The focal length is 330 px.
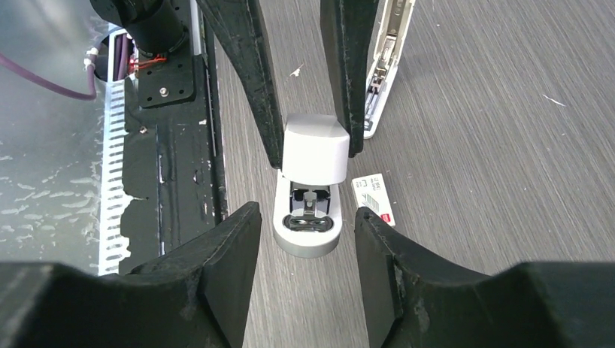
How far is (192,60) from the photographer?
41.9 cm

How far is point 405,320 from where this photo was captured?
67 millimetres

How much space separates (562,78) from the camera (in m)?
0.36

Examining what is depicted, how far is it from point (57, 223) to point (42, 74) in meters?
0.22

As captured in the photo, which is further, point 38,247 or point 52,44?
point 52,44

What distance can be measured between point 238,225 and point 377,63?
29.5cm

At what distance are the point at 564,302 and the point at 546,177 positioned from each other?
364 mm

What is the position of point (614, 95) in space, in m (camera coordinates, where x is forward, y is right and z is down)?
(0.346, 0.335, -0.086)

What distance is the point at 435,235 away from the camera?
315 mm

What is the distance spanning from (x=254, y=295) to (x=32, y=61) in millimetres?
449

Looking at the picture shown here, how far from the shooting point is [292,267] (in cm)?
31.9

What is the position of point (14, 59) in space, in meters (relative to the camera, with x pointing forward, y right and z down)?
(0.456, -0.407, -0.159)

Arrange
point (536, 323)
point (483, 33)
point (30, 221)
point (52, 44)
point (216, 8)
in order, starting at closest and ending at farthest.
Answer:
point (536, 323) < point (216, 8) < point (30, 221) < point (483, 33) < point (52, 44)

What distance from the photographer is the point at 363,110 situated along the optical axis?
116mm

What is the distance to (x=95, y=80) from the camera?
427 mm

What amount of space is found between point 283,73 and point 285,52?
31 mm

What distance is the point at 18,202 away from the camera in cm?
37.3

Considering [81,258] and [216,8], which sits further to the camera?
[81,258]

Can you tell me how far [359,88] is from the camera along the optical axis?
0.11m

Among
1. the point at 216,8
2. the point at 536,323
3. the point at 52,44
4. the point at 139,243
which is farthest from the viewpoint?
the point at 52,44

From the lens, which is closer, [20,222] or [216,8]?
[216,8]

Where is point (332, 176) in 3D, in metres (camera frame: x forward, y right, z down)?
(0.105, 0.008, 0.001)

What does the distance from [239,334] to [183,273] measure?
52 millimetres
